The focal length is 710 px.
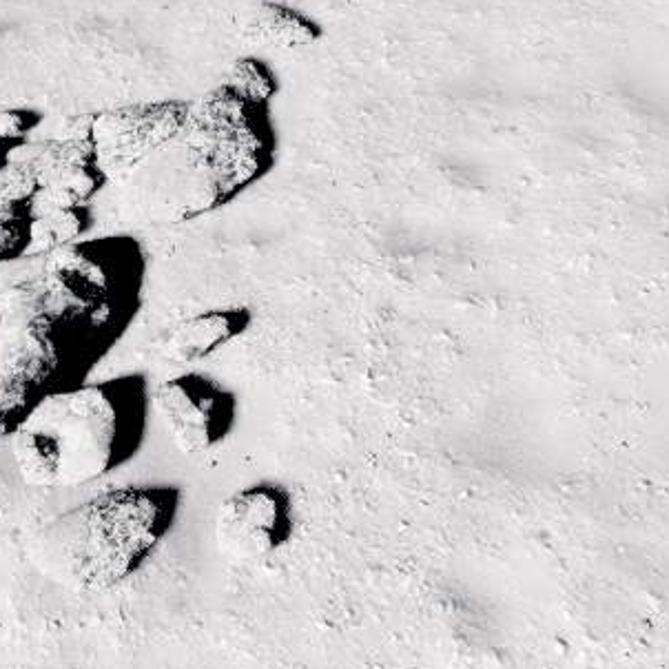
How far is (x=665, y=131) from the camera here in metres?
7.44

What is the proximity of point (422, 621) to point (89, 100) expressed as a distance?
23.5 ft

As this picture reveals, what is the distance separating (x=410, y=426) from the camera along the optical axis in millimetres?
5871

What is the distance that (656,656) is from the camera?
4813 millimetres

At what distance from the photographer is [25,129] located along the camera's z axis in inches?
335

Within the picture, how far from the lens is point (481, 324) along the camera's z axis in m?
6.35

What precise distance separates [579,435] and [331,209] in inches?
127

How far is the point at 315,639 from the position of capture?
197 inches

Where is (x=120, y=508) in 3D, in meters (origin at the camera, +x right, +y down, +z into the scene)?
(-1.74, 1.42, 5.49)

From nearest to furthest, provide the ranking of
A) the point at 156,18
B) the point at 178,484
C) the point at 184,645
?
the point at 184,645, the point at 178,484, the point at 156,18

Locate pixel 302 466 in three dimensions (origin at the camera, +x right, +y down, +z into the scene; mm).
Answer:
(-285, 1095, 5744)

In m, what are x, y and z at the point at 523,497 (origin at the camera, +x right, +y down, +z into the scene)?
(1.40, 1.25, 5.48)

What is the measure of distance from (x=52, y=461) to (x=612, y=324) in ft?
15.9

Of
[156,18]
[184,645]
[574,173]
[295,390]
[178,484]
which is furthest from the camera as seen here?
[156,18]

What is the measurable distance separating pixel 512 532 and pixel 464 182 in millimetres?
3550

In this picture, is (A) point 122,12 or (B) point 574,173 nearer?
(B) point 574,173

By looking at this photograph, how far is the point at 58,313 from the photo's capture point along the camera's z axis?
6.29m

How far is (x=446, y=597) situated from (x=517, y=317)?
250 cm

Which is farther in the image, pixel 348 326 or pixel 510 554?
pixel 348 326

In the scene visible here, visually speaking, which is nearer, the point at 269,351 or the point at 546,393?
the point at 546,393

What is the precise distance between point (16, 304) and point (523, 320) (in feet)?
15.0

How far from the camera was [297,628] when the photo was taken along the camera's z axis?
5.05m

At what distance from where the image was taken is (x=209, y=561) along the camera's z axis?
536 cm
